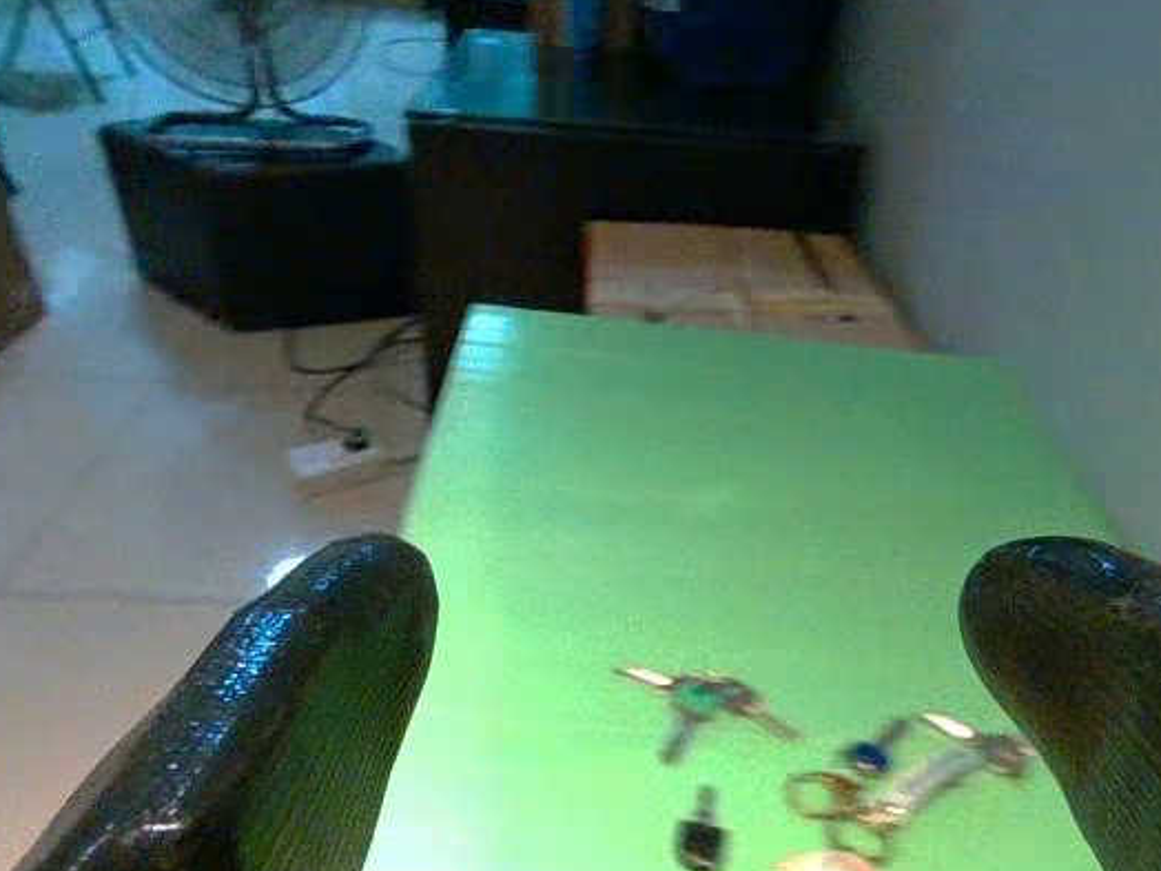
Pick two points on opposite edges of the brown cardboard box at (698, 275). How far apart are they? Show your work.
Real size ≈ 29.8 cm
Edges: (591, 265), (880, 293)
Size in the image = √((880 − 591)² + (293 − 265)²) = 290 px
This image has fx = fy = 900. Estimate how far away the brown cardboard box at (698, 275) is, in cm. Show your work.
Depth = focal length × real size ÷ size in the image = 900 × 29.8 ÷ 290 = 92.5 cm
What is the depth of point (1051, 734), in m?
0.090
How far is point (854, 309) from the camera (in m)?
0.888
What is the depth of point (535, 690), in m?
0.427
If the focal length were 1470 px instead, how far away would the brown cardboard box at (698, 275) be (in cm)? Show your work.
Depth = focal length × real size ÷ size in the image = 1470 × 29.8 ÷ 290 = 151.1 cm
